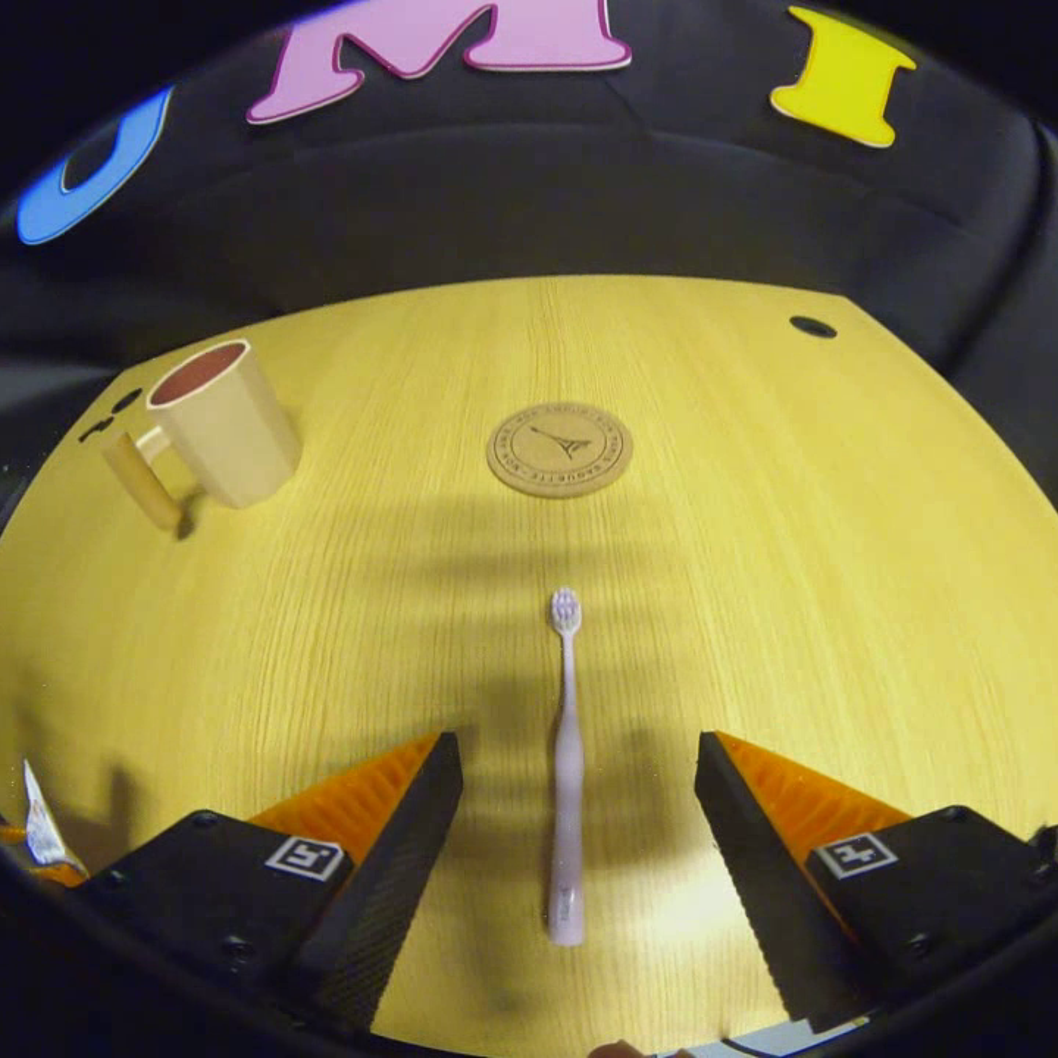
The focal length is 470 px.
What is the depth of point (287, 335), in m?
0.43
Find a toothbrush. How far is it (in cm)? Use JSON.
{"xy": [567, 751], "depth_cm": 17.9}
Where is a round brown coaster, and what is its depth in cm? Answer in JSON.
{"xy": [562, 443], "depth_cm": 30.3}
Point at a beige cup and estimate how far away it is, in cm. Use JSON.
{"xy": [222, 423], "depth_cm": 22.5}
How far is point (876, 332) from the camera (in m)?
0.43
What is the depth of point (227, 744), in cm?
17.8
